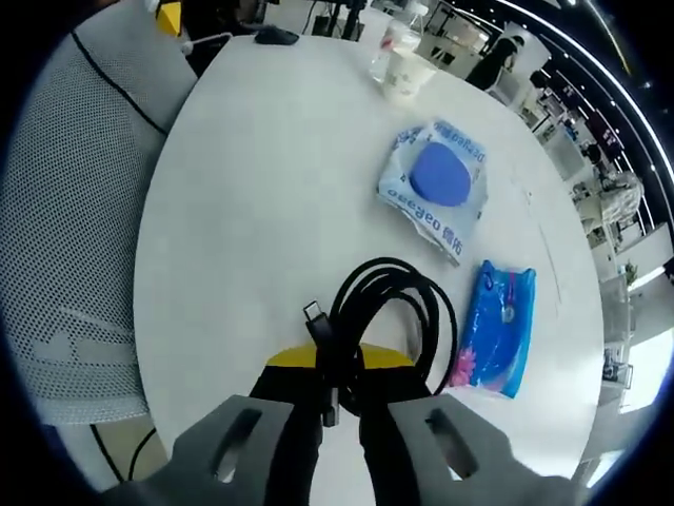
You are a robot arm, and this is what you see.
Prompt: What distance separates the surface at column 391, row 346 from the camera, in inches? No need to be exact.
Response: 6

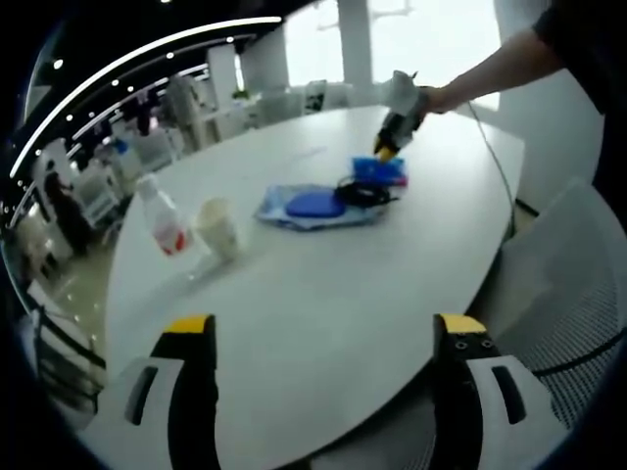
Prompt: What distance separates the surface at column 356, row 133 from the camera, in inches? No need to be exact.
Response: 30

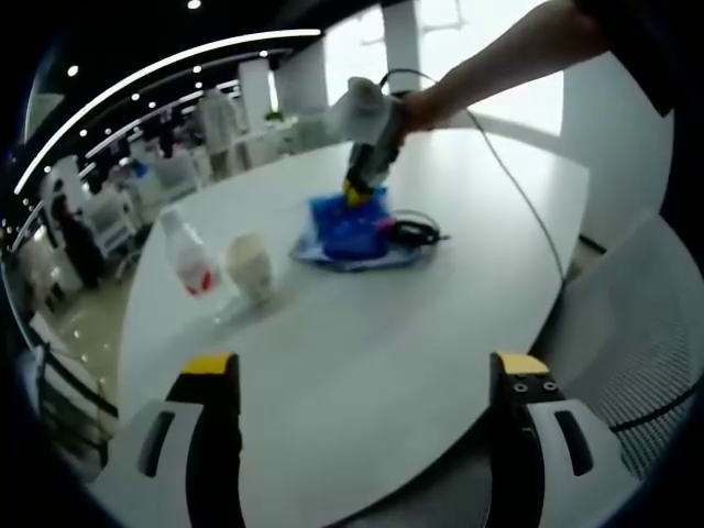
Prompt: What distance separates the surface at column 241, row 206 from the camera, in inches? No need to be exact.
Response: 24

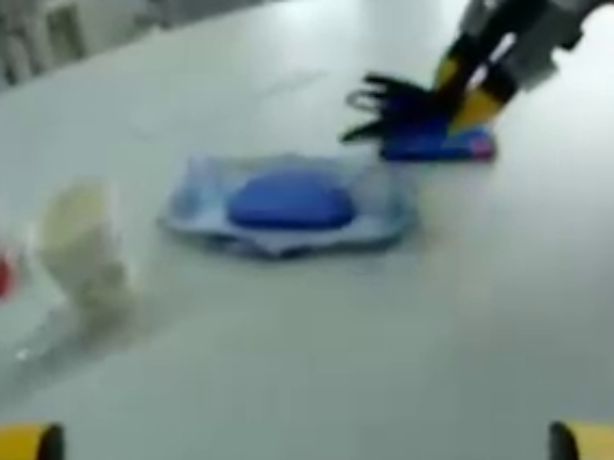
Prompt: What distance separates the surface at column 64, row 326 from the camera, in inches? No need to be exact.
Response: 12

